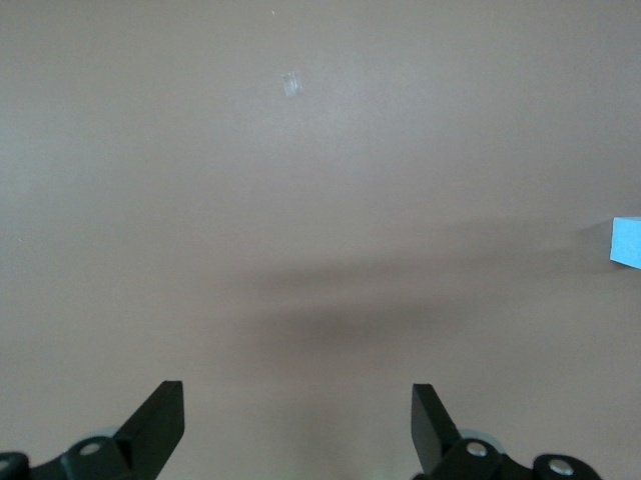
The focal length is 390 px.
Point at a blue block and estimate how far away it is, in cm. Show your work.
Position in the image: (626, 229)
Opposite edges: (625, 217), (625, 264)
Apparent span = 264 - 217 = 47 px
Physical span: about 6.3 cm
Depth = focal length * physical span / apparent span = 390 * 6.3 / 47 = 52.3 cm
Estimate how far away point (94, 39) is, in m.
0.525
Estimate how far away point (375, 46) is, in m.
0.505
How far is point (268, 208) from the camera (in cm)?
55.5
